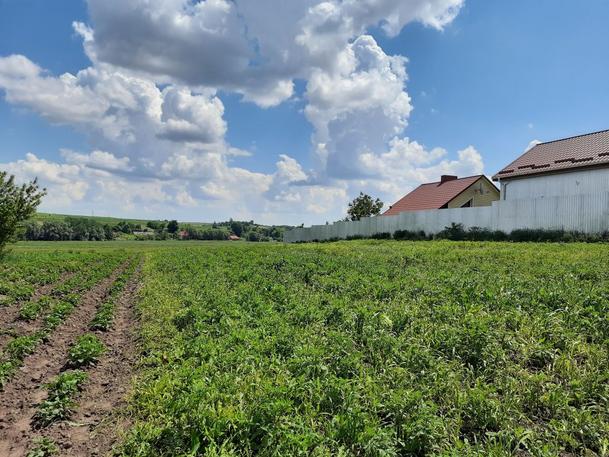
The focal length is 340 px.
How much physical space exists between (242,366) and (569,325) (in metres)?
4.69

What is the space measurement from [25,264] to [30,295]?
390 inches

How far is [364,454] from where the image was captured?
2.84 metres

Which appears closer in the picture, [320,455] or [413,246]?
[320,455]

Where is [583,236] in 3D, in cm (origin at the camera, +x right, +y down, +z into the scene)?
(1304, 37, 1602)

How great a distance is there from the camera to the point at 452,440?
3029mm

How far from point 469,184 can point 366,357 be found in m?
28.8

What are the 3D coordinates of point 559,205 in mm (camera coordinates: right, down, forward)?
(12895, -1171, 17344)

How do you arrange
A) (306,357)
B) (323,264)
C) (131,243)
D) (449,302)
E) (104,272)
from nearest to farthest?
(306,357) → (449,302) → (323,264) → (104,272) → (131,243)

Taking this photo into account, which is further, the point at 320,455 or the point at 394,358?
the point at 394,358

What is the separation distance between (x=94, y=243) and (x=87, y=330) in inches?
3023

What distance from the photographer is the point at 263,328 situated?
5309 millimetres

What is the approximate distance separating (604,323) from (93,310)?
11.1 m

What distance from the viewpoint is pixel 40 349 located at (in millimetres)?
6086

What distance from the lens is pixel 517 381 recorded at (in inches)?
149

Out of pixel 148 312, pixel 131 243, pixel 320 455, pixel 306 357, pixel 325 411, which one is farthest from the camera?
pixel 131 243

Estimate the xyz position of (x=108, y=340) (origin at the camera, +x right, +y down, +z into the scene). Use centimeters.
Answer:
(-380, 218, 666)

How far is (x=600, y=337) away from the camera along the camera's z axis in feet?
15.3

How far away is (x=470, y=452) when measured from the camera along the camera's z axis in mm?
2764

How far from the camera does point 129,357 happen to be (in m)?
5.49

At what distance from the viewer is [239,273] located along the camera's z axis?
10.8 m

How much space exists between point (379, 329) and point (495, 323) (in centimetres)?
168

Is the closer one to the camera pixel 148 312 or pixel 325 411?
pixel 325 411
